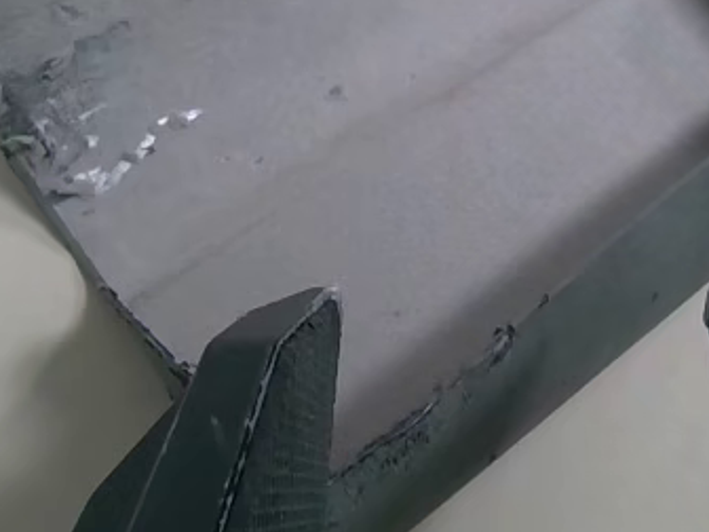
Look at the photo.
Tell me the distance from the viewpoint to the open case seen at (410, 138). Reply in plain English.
The open case seen at (410, 138) sits 6.7 in from the camera.

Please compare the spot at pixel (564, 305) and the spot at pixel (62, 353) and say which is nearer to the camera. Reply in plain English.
Depth-wise, of the spot at pixel (564, 305) and the spot at pixel (62, 353), the nearer is the spot at pixel (564, 305).

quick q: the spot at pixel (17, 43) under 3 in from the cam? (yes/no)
no

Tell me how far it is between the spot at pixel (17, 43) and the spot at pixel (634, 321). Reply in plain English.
As the crow flies, the spot at pixel (17, 43) to the spot at pixel (634, 321) is 4.7 in.

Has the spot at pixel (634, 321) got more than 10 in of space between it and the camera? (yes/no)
no

